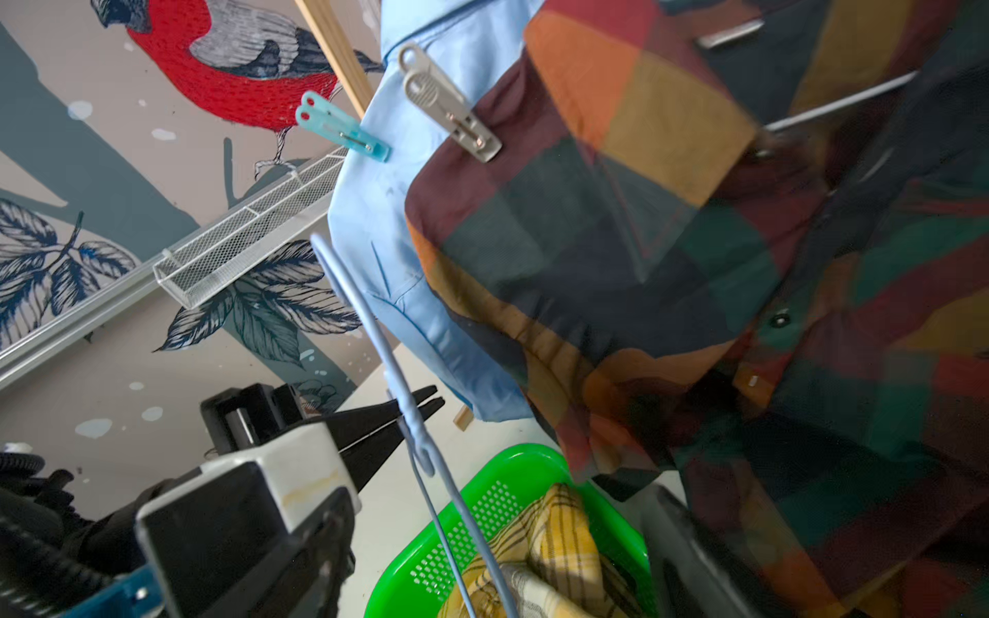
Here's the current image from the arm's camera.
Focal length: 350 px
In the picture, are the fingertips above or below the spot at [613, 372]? below
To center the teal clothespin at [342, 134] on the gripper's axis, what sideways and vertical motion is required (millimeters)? 101 mm left, then 80 mm up
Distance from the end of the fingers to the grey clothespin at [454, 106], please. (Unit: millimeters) 141 mm
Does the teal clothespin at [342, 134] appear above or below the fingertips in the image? above
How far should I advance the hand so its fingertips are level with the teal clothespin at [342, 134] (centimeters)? 18.0 cm
